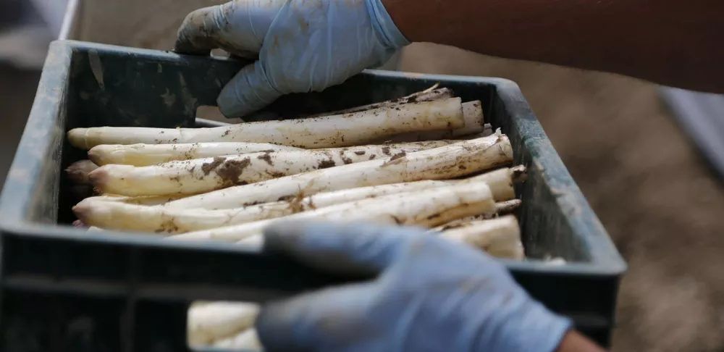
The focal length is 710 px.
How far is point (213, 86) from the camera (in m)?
0.552
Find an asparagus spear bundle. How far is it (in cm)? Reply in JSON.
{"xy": [268, 210], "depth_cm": 41.1}
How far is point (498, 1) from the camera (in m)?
0.493
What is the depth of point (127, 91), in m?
0.529
